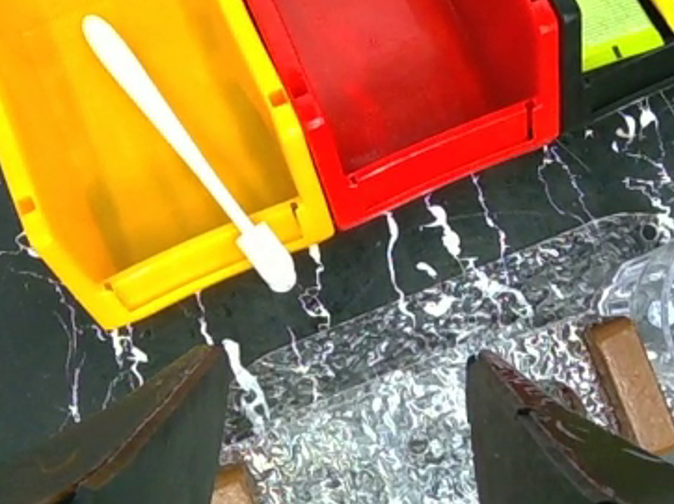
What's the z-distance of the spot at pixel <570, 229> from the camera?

Approx. 15.1 inches

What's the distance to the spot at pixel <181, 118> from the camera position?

Approx. 15.1 inches

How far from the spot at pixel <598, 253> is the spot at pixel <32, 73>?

Approx. 12.0 inches

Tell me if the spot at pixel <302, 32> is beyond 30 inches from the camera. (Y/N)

N

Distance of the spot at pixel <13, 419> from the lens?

Approx. 14.5 inches

